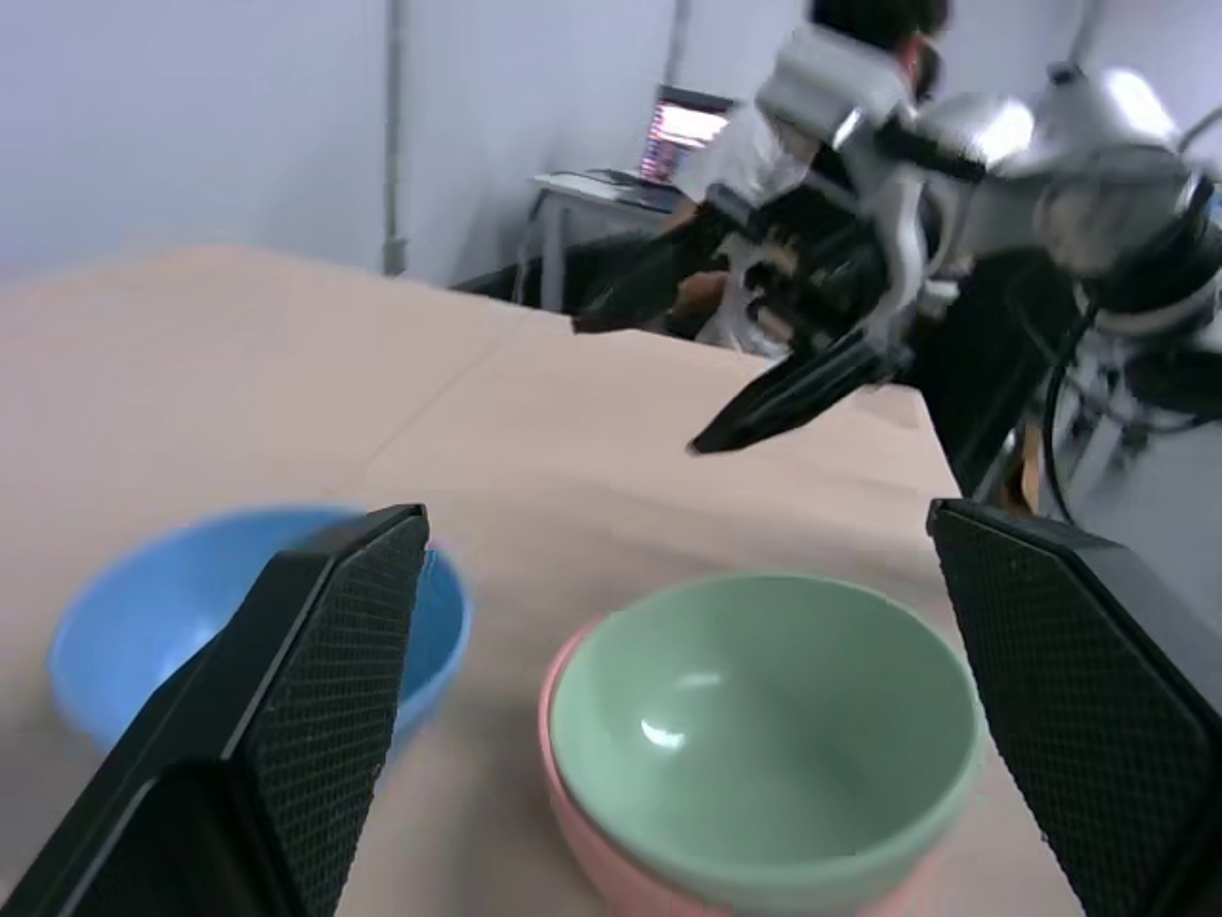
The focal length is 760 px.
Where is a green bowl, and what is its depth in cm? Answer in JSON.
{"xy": [770, 734], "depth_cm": 29.4}
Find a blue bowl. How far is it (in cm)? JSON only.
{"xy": [176, 591], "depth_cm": 29.5}
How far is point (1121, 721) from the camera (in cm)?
6.5
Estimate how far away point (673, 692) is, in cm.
29.6
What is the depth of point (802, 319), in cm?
28.2
